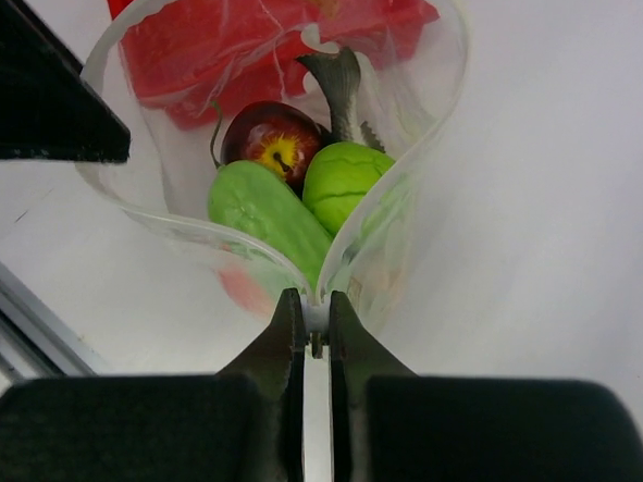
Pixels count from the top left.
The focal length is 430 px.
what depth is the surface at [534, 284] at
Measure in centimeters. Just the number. 37.1
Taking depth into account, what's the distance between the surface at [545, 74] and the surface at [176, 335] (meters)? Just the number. 0.445
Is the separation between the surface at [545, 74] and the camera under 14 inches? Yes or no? no
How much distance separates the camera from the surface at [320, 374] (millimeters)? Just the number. 356
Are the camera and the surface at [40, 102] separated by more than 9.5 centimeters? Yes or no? yes
